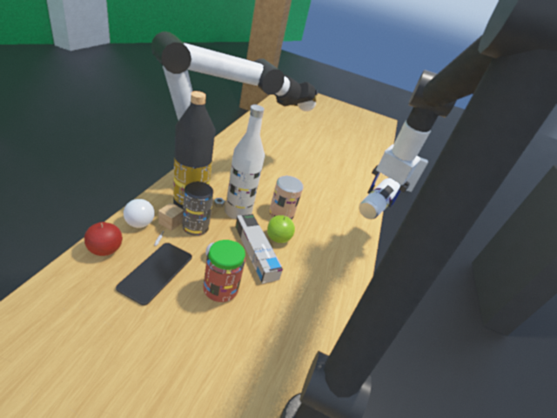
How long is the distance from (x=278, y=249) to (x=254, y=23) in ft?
7.51

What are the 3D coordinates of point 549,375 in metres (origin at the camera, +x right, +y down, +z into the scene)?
(1.183, 0.727, 1.472)

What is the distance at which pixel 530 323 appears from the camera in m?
1.69

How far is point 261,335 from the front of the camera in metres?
0.66

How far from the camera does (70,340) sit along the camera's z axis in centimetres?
57.3

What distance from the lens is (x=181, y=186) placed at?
81.2 centimetres

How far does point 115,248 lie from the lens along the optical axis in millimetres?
706

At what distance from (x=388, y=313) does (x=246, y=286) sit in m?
0.44

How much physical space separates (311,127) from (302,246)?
76.0cm

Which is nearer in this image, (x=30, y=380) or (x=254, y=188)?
(x=30, y=380)

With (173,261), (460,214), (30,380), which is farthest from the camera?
(173,261)

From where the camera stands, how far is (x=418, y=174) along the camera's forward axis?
7.803ft

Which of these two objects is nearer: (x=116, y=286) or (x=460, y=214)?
(x=460, y=214)

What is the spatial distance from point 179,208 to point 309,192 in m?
0.43

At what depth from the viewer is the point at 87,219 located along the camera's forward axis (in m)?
1.59

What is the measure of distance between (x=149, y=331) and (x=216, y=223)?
1.078 ft

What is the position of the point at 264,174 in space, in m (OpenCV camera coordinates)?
(-0.047, -0.113, 1.106)

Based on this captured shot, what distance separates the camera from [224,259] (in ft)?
2.08

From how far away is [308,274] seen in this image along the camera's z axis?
808 mm

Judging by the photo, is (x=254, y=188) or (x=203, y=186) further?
(x=254, y=188)

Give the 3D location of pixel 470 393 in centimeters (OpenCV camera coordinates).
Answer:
(75.4, 72.3, 132.6)

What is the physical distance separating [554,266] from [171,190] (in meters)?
1.47

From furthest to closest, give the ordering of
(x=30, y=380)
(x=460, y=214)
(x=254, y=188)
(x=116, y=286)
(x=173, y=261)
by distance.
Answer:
(x=254, y=188) → (x=173, y=261) → (x=116, y=286) → (x=30, y=380) → (x=460, y=214)
